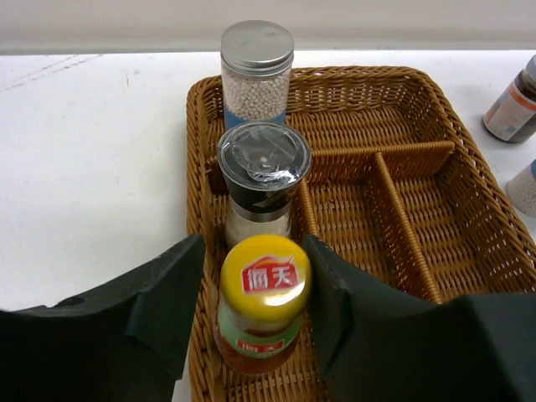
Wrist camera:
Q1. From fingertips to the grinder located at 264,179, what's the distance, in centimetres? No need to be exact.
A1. 7 cm in a straight line.

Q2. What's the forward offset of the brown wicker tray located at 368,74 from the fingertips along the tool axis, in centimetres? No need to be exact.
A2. Estimated 29 cm.

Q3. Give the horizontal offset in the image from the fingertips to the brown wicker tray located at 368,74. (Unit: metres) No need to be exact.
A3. It's 0.13 m to the right.

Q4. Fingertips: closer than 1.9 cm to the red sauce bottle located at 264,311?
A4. nope

